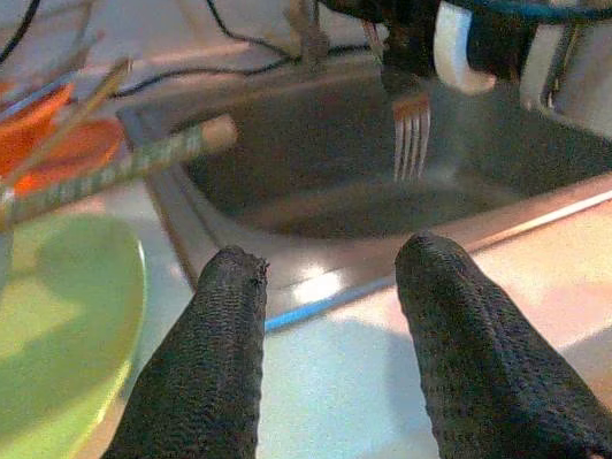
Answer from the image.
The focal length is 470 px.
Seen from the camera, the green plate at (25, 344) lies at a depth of 20 centimetres.
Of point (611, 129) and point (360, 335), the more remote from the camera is point (360, 335).
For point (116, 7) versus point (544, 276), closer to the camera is point (544, 276).
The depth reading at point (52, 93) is 37 centimetres.
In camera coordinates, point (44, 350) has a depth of 19 centimetres.
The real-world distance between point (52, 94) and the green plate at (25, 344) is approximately 25 centimetres.
